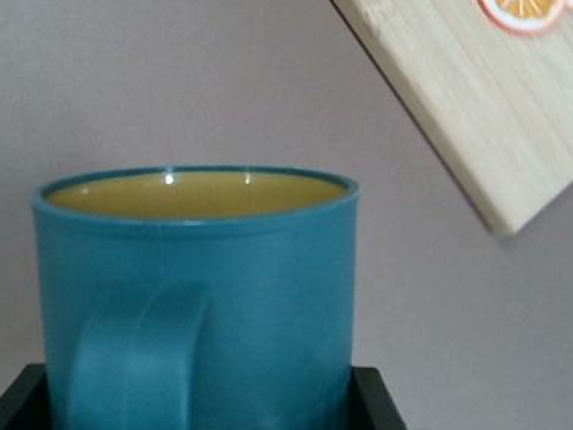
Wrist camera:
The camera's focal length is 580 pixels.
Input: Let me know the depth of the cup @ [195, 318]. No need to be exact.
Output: about 10 centimeters
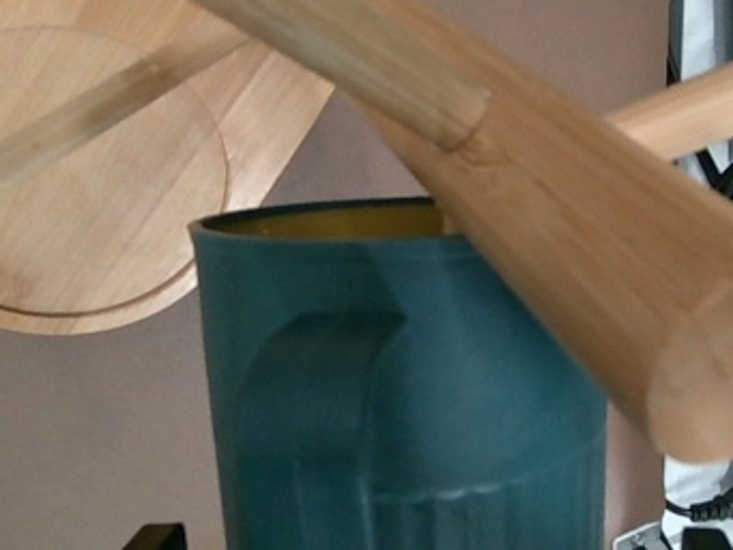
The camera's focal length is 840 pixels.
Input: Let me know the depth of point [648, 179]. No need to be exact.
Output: about 9 centimeters
